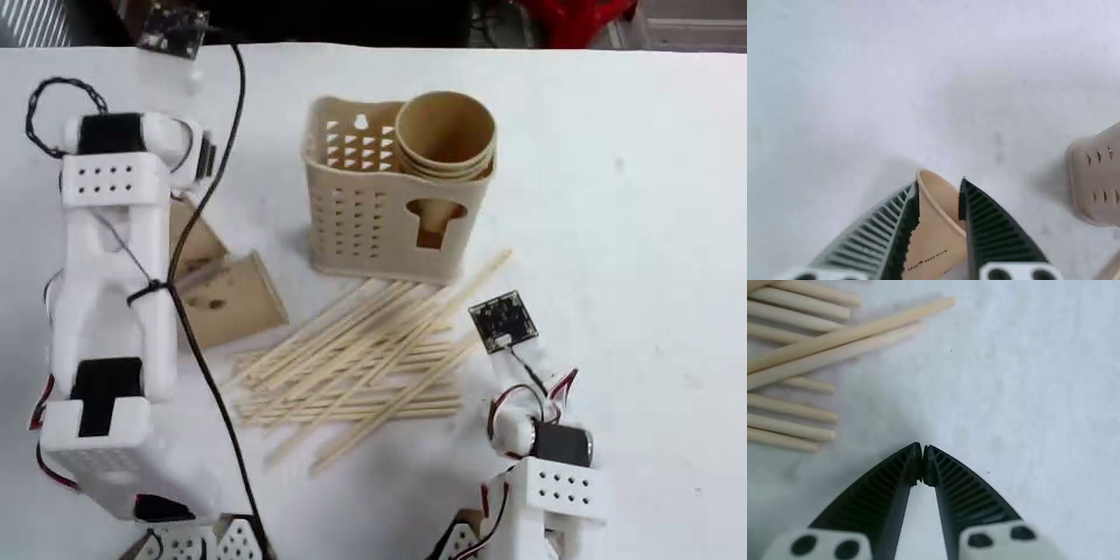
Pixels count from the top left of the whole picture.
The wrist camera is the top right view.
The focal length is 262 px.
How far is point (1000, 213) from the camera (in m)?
0.104
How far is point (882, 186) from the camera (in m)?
0.248
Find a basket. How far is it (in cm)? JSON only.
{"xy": [1096, 175], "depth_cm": 18.6}
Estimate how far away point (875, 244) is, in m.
0.088
